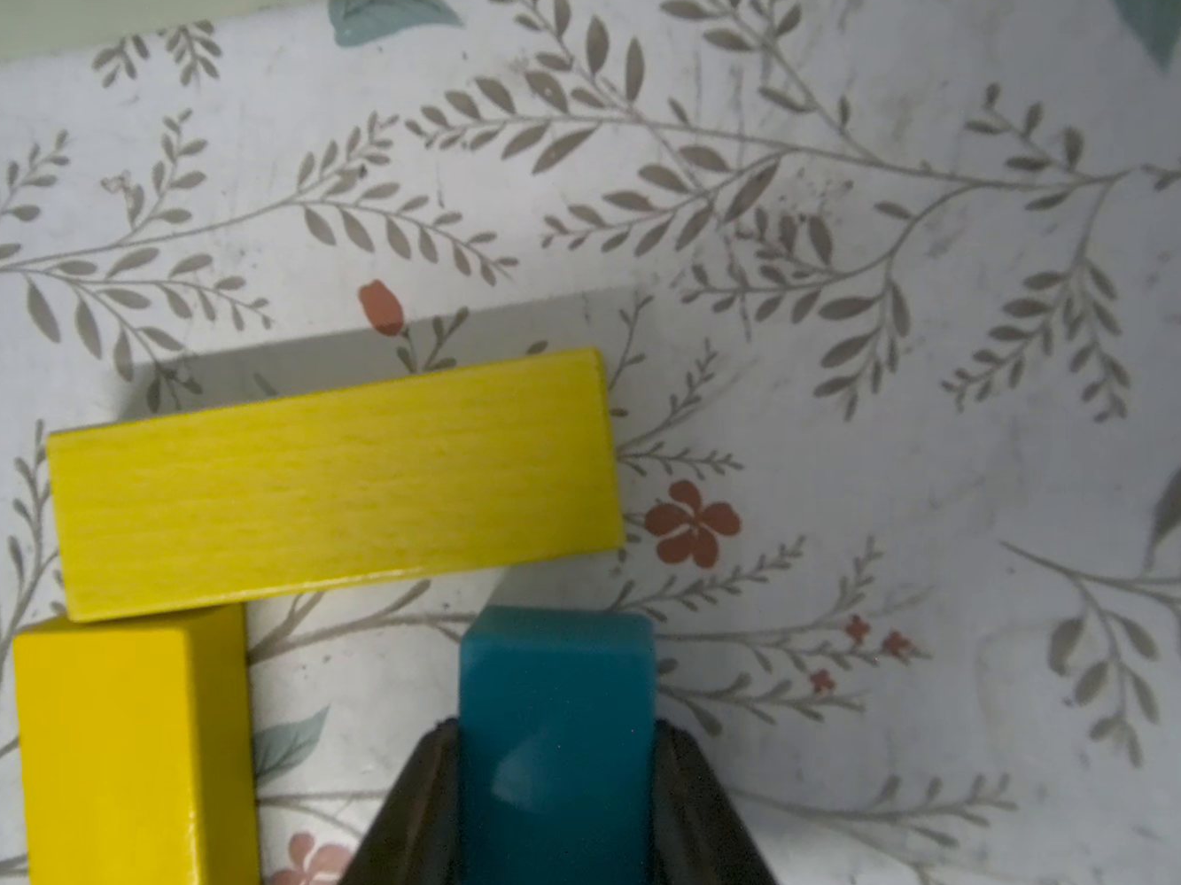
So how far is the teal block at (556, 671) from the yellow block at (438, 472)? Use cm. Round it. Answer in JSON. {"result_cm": 3}
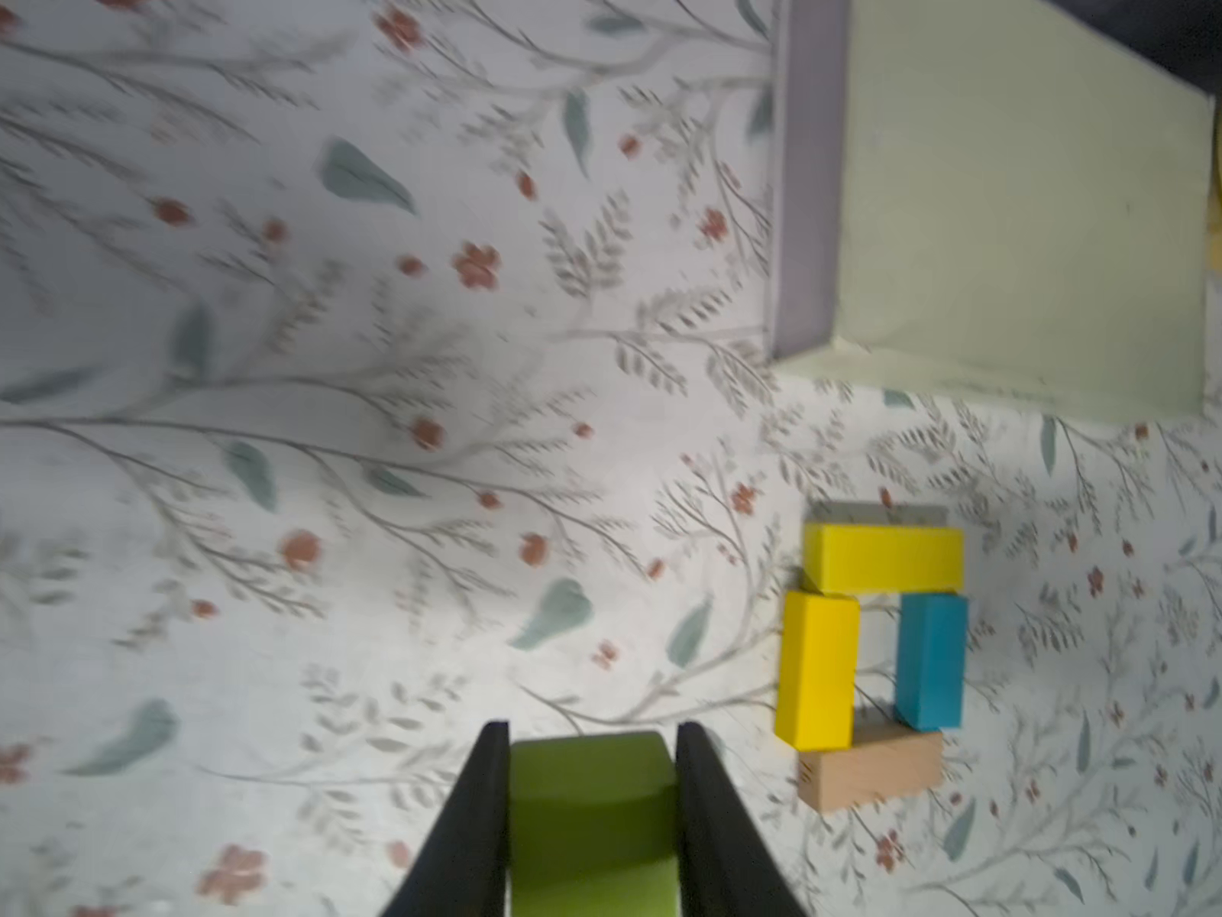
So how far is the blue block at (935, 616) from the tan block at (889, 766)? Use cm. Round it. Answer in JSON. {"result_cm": 7}
